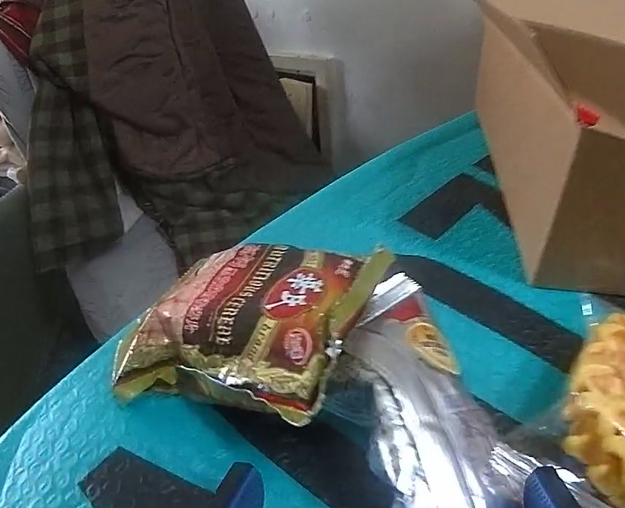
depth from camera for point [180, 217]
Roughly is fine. ~68 centimeters
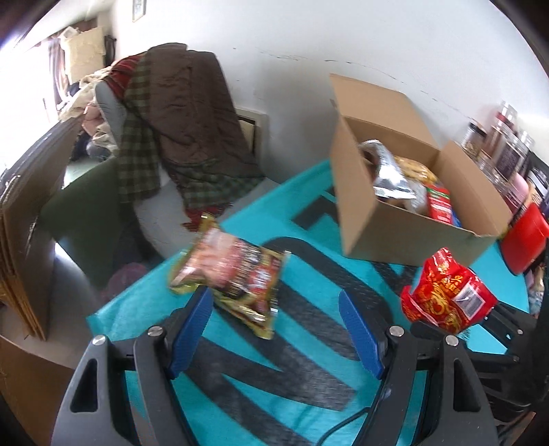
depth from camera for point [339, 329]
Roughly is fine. ~18 centimeters
